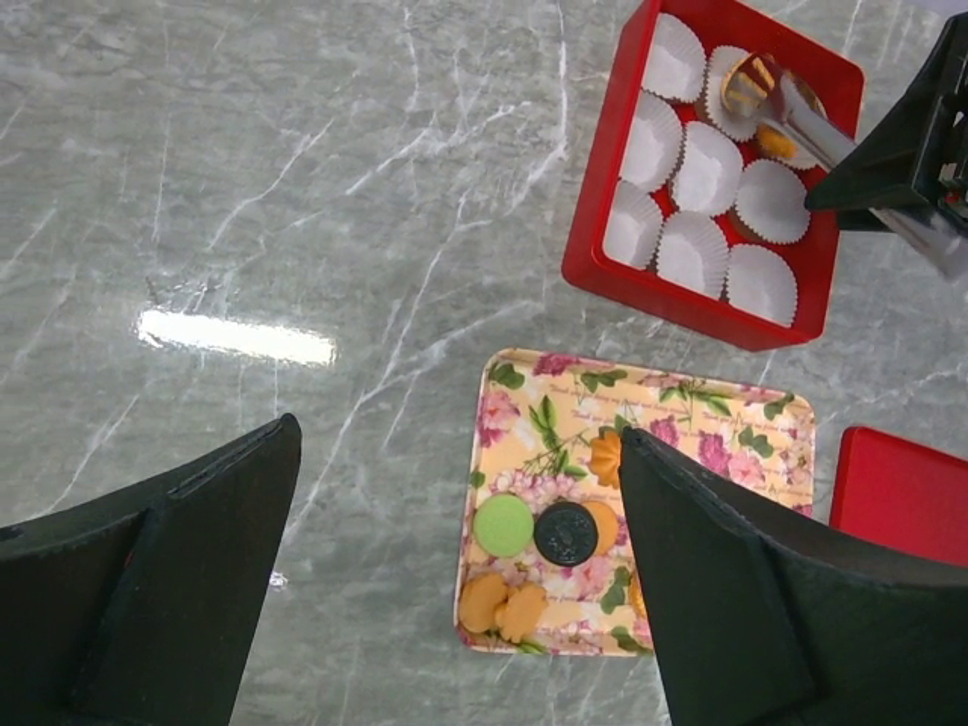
Report the vector from the camera to the red lid as three numbers in m, with axes x right, y up, z backward.
0.384, -0.113, -0.535
